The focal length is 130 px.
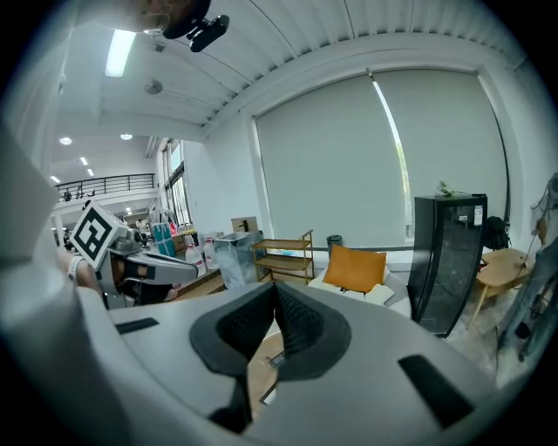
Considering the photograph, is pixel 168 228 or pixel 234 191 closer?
pixel 234 191

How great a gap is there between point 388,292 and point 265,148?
215.2 centimetres

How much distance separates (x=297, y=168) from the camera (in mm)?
1579

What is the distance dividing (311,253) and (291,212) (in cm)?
60.0

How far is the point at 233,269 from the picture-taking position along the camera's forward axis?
1.502 m

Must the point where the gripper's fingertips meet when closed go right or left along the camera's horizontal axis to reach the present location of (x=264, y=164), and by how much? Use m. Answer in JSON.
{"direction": "left", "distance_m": 0.196}

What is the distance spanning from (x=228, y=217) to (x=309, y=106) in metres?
2.032

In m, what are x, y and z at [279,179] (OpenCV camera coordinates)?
(0.011, -0.543, 1.744)

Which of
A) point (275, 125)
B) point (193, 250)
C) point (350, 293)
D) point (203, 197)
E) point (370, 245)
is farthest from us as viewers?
point (203, 197)

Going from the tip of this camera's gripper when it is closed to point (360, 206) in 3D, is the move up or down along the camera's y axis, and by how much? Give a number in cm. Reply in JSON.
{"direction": "up", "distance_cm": 20.2}

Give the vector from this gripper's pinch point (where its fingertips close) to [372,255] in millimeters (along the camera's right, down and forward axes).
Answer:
(861, 274, 919)

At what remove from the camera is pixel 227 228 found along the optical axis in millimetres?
2259

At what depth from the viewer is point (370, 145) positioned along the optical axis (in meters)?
1.099

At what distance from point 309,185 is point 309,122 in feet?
2.582

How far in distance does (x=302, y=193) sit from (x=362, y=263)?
40.66 inches

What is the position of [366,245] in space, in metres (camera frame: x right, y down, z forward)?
(1.001, 0.291, 1.323)

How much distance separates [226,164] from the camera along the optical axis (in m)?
1.975

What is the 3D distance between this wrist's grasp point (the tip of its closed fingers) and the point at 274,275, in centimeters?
182.9

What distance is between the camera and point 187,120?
1.681 m

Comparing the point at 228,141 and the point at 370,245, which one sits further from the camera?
the point at 228,141

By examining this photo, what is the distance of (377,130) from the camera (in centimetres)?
101.4

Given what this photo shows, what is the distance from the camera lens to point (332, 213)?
4.816ft

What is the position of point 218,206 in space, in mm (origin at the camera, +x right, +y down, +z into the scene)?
(-1102, -252, 2282)

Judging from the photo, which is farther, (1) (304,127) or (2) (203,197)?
(2) (203,197)

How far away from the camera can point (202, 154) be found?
7.598 ft

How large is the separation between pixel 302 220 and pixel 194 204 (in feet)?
8.551

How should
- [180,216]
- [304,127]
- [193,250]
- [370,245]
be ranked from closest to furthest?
[370,245], [304,127], [193,250], [180,216]
